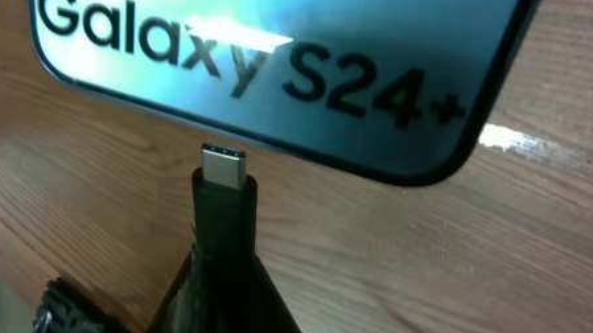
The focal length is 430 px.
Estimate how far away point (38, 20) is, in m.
0.077
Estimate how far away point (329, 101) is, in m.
0.064
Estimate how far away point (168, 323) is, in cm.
6.4
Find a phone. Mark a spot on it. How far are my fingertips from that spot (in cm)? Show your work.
Where the fingertips would meet: at (234, 274), depth ≈ 9.5 cm
Phone: at (296, 12), depth ≈ 6.1 cm
Ahead = object depth - fingertip depth = 6.1 - 9.5 = -3.4 cm
Right of the fingertips ≈ 0.9 cm
Down from the fingertips ≈ -5.0 cm
Total distance = √(ahead² + right² + down²) = √((-3.4)² + 0.9² + (-5.0)²) = 6.1 cm
